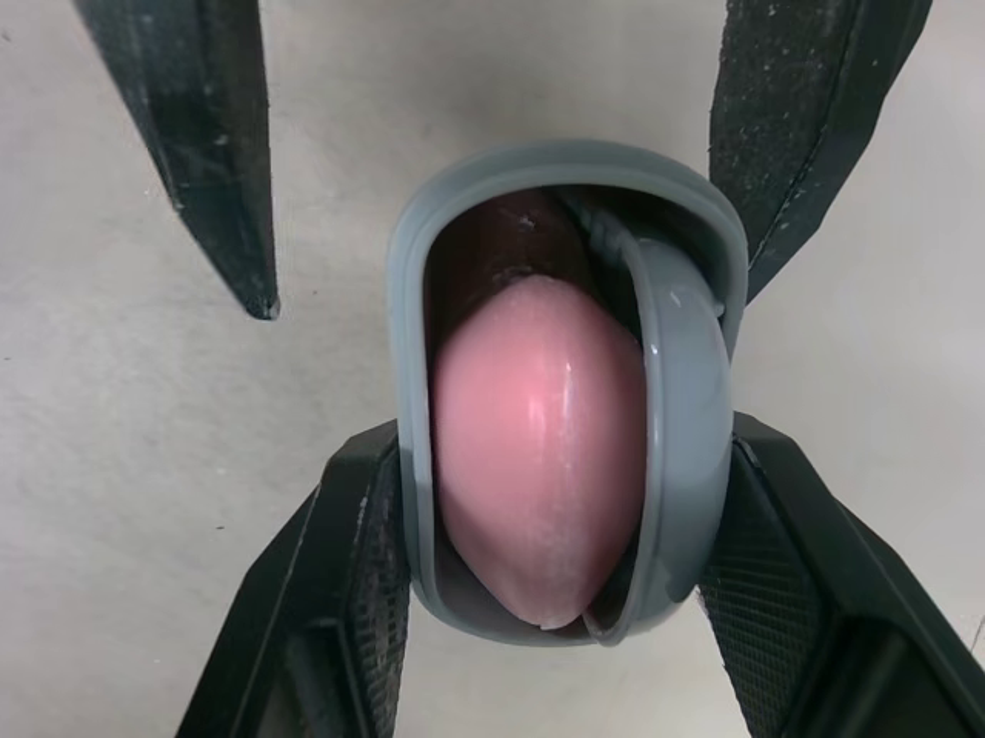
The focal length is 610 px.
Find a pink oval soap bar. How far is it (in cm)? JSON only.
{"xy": [539, 391], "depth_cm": 6.2}
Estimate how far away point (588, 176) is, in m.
0.065
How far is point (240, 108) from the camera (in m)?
0.063
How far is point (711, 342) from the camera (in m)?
0.066
